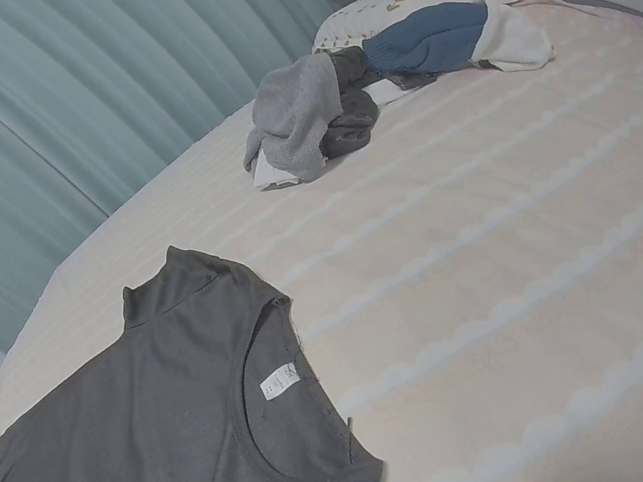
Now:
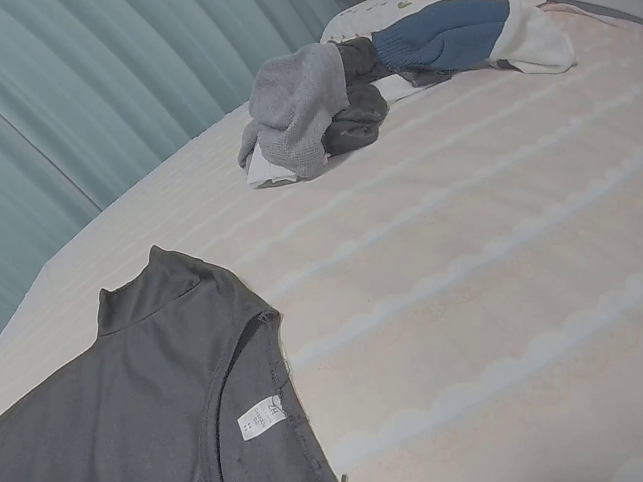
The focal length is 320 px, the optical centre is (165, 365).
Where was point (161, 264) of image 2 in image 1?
[179, 263]
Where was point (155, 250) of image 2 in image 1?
[172, 250]
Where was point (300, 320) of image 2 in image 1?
[307, 302]
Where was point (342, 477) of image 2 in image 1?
[348, 420]
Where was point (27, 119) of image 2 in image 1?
[33, 128]
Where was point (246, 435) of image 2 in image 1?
[268, 396]
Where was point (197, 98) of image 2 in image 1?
[198, 102]
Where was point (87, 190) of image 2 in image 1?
[94, 197]
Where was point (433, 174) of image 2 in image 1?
[417, 173]
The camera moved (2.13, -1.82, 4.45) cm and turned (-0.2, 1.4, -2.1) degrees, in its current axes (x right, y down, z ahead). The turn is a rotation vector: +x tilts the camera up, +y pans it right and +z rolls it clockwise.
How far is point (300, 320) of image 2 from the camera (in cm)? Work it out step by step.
Same point in image 1: (307, 302)
Lens distortion: too large to triangulate
Estimated depth ~ 22.6 cm
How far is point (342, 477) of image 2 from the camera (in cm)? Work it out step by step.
Same point in image 1: (348, 420)
Lens distortion: too large to triangulate
Estimated depth ~ 14.5 cm
